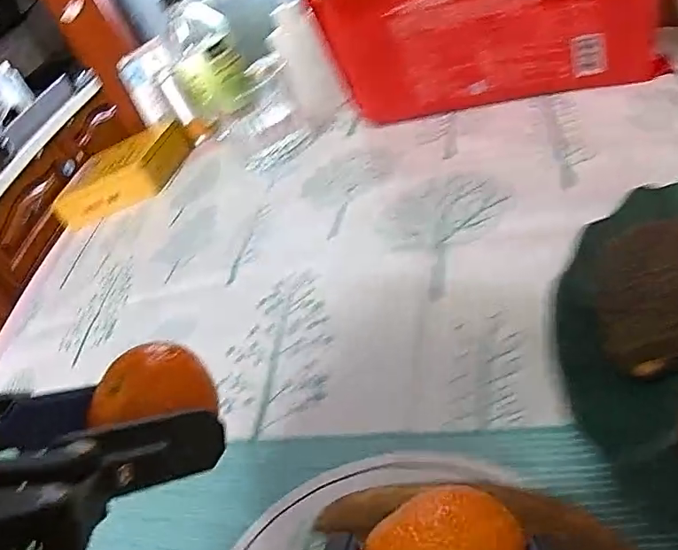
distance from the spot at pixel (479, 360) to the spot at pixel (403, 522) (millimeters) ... 174
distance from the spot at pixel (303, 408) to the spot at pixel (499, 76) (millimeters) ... 326
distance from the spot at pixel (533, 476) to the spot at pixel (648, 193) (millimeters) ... 177
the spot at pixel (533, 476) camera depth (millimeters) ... 212
